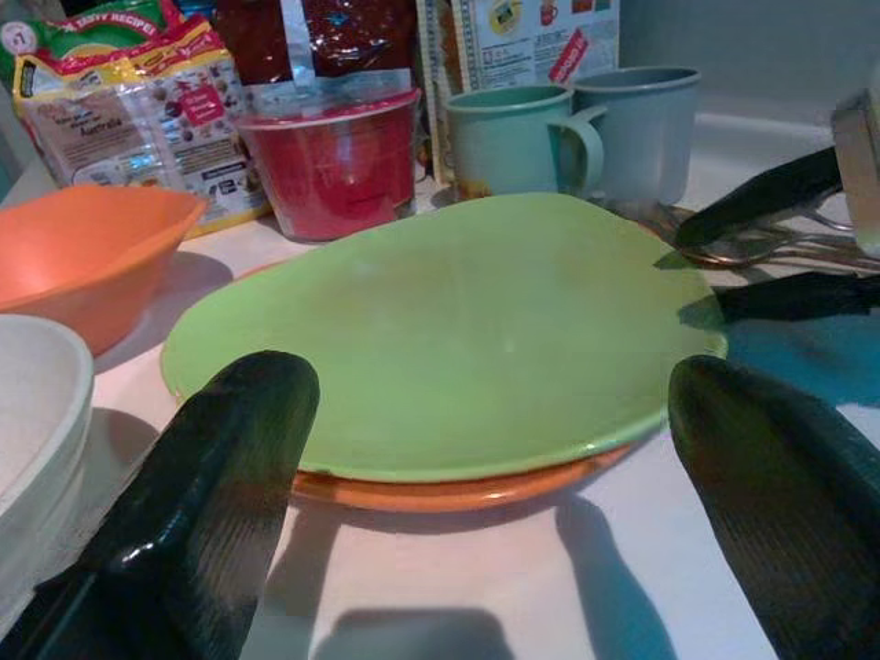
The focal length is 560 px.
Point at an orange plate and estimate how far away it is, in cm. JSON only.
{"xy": [481, 494], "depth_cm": 13.8}
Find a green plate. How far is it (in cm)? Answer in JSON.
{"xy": [404, 305], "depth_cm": 25.7}
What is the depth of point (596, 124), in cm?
34.6
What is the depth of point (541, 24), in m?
0.402
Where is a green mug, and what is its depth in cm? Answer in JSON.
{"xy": [517, 138], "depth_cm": 32.9}
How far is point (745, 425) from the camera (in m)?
0.078
